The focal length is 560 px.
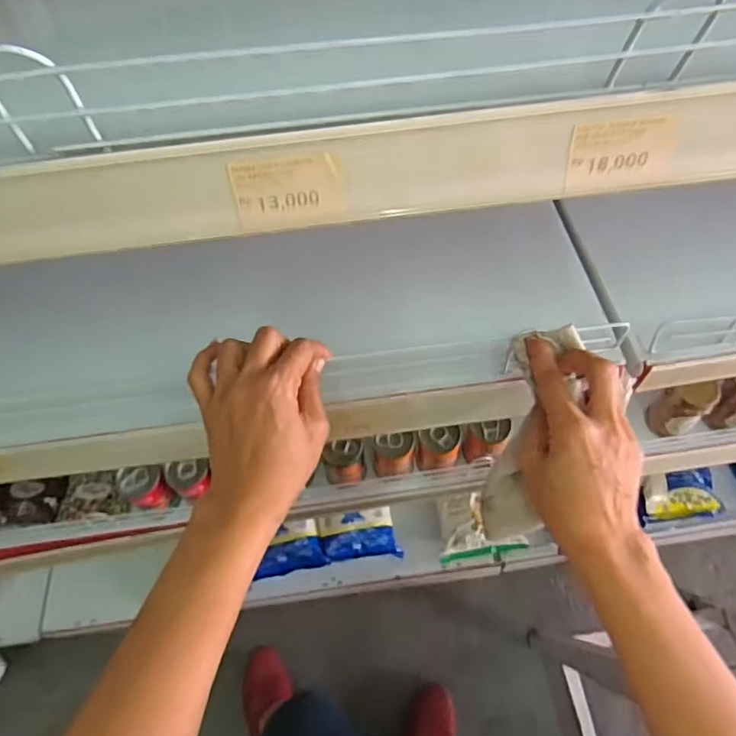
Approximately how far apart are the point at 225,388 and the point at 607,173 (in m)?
0.268

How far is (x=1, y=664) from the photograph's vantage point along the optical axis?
122.2 cm

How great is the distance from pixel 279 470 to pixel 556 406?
18.7 cm

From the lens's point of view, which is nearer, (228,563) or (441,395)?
(228,563)

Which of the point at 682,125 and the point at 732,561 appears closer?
the point at 682,125

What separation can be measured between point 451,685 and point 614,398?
1125mm

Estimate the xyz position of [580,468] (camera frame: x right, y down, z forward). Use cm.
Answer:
(13.7, 6.0, 37.5)

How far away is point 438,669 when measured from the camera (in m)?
1.324

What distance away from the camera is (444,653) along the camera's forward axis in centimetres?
133.4

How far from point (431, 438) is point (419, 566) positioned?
0.582 metres

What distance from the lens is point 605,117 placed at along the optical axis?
0.219 meters

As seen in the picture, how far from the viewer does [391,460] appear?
0.715 meters

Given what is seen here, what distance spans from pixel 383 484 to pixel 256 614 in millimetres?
733

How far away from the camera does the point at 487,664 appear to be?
131.4 cm

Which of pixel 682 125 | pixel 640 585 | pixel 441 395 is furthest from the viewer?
pixel 441 395

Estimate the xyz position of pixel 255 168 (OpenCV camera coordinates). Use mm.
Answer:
(-47, -84, 221)

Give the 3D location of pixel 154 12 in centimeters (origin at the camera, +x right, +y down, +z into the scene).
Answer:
(-18.4, -30.9, 43.8)

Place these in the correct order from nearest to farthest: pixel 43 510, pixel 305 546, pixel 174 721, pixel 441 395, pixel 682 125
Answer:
1. pixel 682 125
2. pixel 174 721
3. pixel 441 395
4. pixel 43 510
5. pixel 305 546

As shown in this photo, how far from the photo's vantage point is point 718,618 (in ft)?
3.830

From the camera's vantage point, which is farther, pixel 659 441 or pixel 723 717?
pixel 659 441

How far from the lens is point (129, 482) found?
709 mm

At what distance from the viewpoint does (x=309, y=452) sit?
385 millimetres

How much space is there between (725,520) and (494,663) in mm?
570
